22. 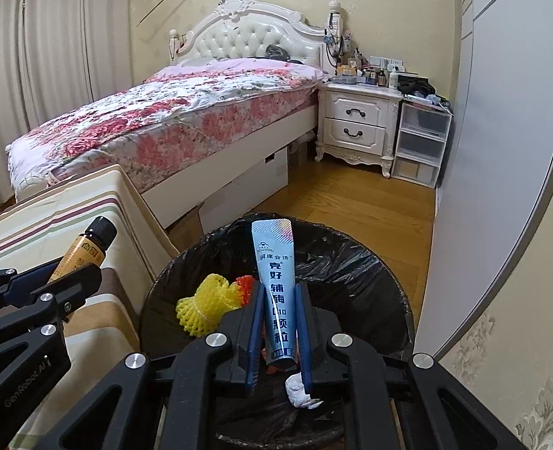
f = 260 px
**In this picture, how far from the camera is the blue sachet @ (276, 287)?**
Approximately 12.0 cm.

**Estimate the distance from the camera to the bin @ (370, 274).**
28.1 cm from the camera.

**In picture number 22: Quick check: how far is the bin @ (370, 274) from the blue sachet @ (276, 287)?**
roughly 19.4 cm

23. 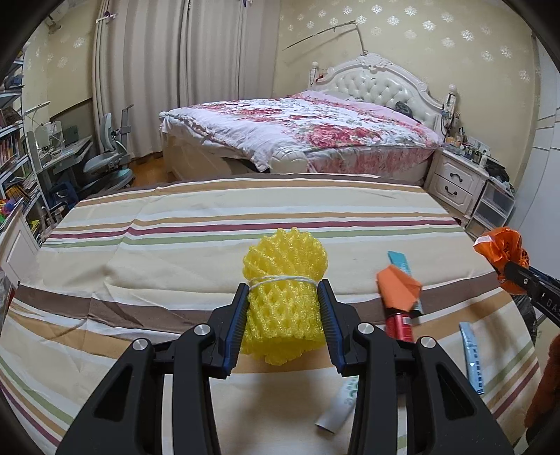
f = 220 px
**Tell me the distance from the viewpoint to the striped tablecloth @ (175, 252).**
Roughly 22.4 cm from the viewpoint.

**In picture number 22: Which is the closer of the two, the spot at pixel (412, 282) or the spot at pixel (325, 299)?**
The closer one is the spot at pixel (325, 299).

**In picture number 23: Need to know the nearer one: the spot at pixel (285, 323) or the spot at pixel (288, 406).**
Should be the spot at pixel (285, 323).

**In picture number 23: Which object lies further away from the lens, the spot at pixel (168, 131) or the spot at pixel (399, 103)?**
The spot at pixel (399, 103) is the more distant one.

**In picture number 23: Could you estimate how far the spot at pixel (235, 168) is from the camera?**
The depth is 67.4 cm.

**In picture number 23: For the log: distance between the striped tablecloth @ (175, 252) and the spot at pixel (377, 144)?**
About 87.0 cm.

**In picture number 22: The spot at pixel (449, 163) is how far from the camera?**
I'd estimate 123.0 cm.

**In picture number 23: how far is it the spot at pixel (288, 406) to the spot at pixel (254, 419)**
Looks like 2.6 cm.

